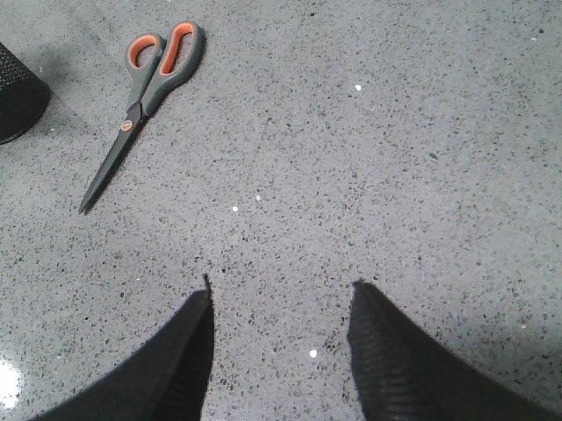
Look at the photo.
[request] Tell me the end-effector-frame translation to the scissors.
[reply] 0.107 m to the left / 0.039 m up / 0.293 m forward
